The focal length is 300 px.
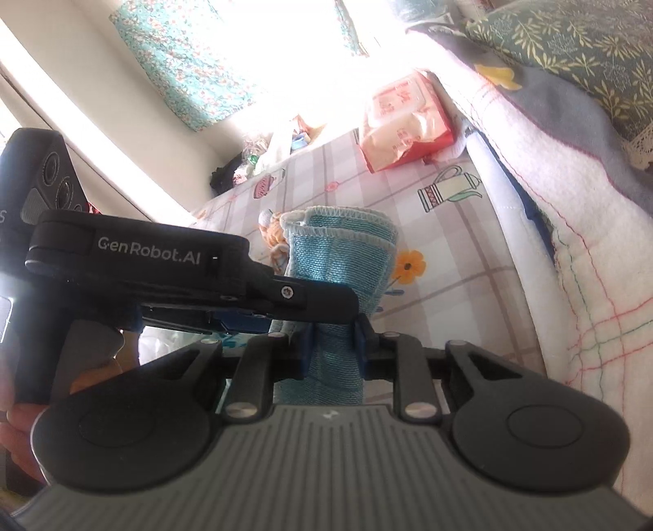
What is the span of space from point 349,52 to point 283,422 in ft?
5.899

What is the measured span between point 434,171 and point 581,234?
21.0 cm

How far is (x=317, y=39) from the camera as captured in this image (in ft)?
4.549

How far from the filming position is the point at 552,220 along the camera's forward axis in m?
0.176

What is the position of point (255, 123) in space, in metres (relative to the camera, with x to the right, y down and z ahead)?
(-0.489, -0.827, 1.804)

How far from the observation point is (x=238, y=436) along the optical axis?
0.049 m

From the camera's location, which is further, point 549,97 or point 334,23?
point 334,23

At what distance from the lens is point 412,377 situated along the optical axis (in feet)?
0.235

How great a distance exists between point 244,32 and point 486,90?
1.670m

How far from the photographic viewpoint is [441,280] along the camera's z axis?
0.254 metres

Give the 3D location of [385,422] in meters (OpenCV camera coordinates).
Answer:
(0.011, 0.034, 0.054)

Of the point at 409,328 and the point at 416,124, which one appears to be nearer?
the point at 409,328

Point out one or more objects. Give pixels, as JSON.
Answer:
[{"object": "cloth", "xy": [339, 262]}]

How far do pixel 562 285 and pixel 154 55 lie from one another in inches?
84.09

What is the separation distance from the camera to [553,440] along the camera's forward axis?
1.56 inches

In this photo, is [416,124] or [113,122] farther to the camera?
[113,122]

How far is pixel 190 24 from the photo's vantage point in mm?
1263

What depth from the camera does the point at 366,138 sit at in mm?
357
